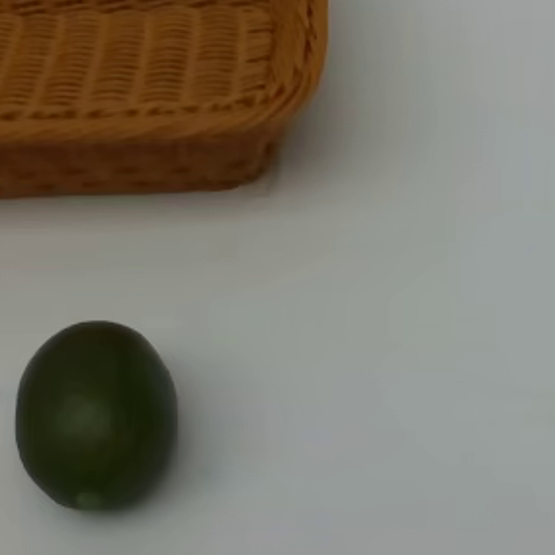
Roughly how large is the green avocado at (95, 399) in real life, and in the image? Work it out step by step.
Physical size: about 7.1 cm
Edges: (95, 321), (95, 511)
Size in the image = 511 - 321 = 190 px
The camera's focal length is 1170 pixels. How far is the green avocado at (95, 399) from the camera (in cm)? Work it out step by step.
Depth = focal length * physical size / size in the image = 1170 * 7.1 / 190 = 43.7 cm
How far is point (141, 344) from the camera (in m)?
0.440
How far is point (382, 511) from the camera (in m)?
0.426
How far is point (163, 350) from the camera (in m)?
0.488
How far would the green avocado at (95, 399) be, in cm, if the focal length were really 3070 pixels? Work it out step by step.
Depth = focal length * physical size / size in the image = 3070 * 7.1 / 190 = 114.7 cm
